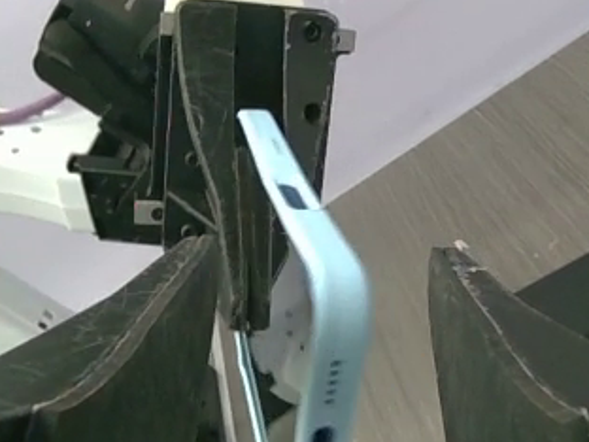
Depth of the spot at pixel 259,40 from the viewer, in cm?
It's 28.7 cm away.
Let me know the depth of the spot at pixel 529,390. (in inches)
Depth: 3.0 in.
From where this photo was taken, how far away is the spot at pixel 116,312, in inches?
Around 4.2 in.
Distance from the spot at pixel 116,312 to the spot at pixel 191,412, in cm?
Estimated: 3.2 cm.
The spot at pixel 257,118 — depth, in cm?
Close to 25.8 cm.
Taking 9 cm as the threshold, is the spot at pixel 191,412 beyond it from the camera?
yes
